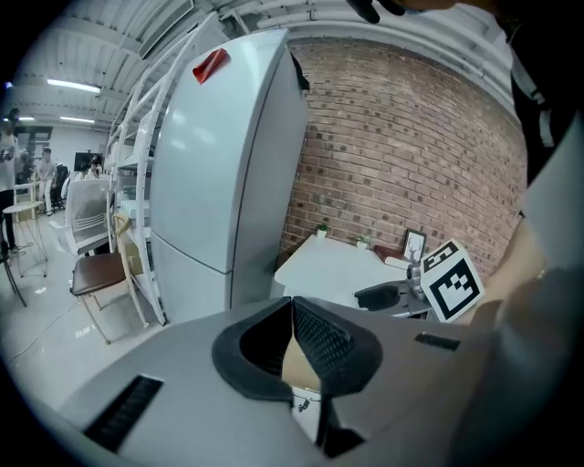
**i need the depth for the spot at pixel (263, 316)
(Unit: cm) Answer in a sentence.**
Looking through the camera, the spot at pixel (263, 316) is about 7.5 cm away.

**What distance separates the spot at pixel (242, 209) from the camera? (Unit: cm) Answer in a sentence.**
The spot at pixel (242, 209) sits 39.2 cm from the camera.

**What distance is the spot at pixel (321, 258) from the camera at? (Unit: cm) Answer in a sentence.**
The camera sees the spot at pixel (321, 258) at a depth of 52.4 cm.

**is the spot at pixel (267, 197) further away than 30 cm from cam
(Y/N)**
Y

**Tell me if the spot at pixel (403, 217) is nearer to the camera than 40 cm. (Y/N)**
N

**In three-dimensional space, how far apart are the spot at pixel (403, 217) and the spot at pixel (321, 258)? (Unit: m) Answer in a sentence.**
The spot at pixel (403, 217) and the spot at pixel (321, 258) are 0.630 m apart.

